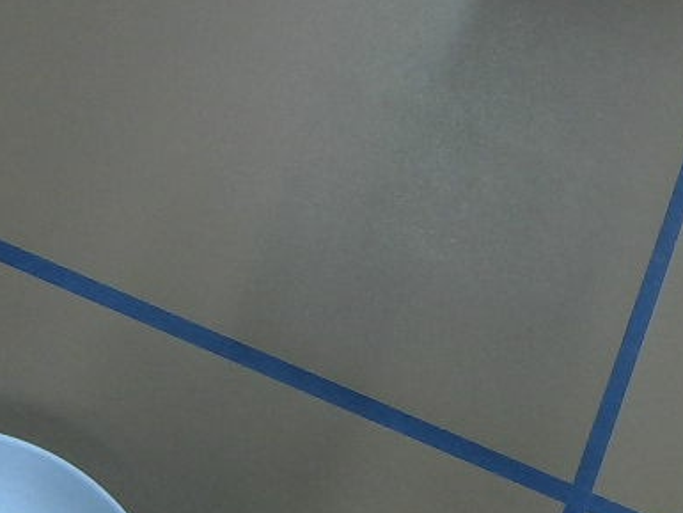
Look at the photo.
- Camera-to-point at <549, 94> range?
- Roughly 449mm.
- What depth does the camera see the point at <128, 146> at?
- Roughly 424mm.
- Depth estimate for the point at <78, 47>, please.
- Roughly 437mm.
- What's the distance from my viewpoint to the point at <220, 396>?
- Roughly 393mm.
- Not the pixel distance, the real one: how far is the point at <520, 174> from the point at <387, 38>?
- Roughly 103mm.
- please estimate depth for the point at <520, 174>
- Roughly 435mm.
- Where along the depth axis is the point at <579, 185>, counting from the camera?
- Roughly 436mm.
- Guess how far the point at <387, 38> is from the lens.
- Roughly 451mm.
